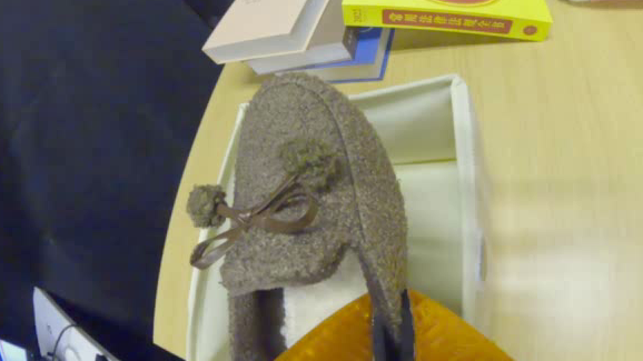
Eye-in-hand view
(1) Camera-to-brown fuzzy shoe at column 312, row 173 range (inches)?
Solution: 5.8 inches
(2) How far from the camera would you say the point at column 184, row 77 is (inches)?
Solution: 36.2 inches
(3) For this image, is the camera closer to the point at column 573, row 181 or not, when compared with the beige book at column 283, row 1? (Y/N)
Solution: Y
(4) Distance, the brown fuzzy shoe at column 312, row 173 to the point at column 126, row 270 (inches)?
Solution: 36.8 inches
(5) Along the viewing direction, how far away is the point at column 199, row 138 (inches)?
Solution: 23.0 inches
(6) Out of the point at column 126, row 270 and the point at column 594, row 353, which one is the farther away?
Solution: the point at column 126, row 270
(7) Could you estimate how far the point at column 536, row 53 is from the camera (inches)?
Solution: 14.1 inches
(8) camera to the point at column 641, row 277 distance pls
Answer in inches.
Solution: 8.6 inches
